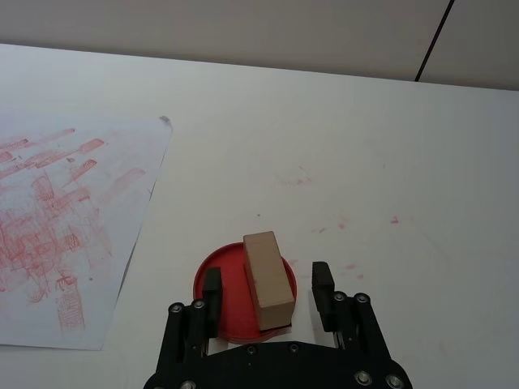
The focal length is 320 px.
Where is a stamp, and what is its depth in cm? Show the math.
Pixel: (268, 279)
Endpoints: (259, 233), (280, 327)
Size in the image = sqrt((280 - 259)**2 + (327 - 233)**2) = 96 px
True size ~ 5.1 cm
Distance = focal length * true size / size in the image = 320 * 5.1 / 96 = 17.0 cm
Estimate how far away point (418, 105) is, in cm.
33.6
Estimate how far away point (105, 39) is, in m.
0.384
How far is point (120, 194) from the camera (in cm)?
25.3
